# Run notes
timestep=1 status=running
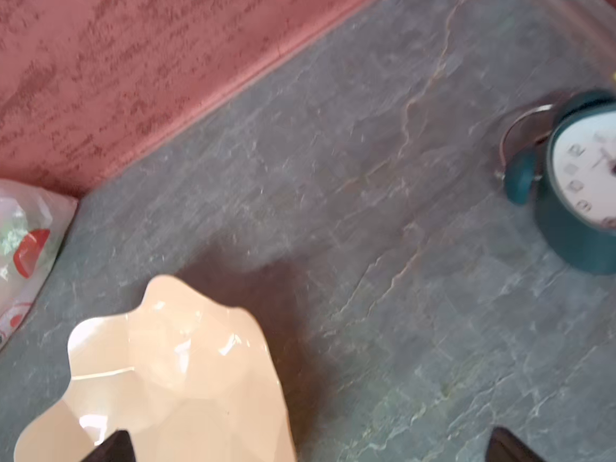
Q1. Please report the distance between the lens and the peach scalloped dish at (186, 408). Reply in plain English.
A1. The depth is 31.5 centimetres.

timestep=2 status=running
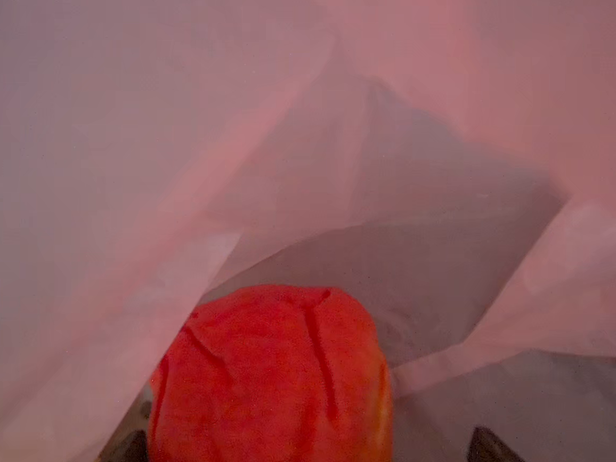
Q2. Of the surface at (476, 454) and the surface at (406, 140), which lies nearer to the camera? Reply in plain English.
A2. It's the surface at (476, 454).

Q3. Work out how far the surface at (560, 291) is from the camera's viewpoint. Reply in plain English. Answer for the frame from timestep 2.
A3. Depth: 12.1 centimetres.

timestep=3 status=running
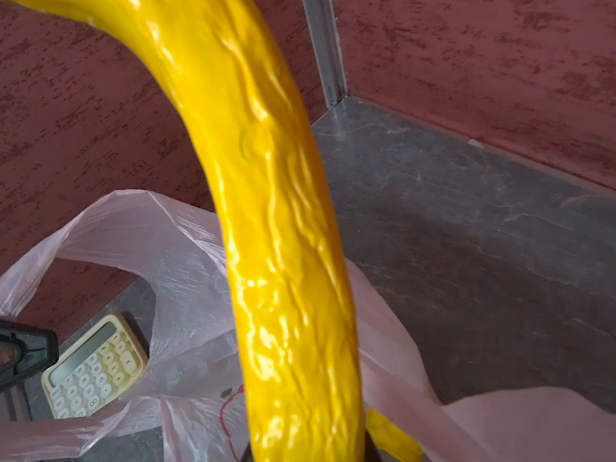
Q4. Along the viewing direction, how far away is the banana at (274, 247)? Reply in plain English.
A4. It's 6.9 centimetres away.

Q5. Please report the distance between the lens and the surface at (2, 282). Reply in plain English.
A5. About 17.5 centimetres from the camera.

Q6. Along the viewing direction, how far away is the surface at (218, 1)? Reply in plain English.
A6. Looks like 7.1 centimetres.

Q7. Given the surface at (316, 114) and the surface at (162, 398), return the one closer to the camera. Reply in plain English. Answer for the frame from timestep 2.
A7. The surface at (162, 398).

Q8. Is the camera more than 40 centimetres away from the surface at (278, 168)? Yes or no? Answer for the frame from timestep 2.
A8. no

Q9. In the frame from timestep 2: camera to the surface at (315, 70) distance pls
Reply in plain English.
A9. Depth: 17.5 centimetres.

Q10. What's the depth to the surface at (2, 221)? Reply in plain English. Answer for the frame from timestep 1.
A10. 41.4 centimetres or so.

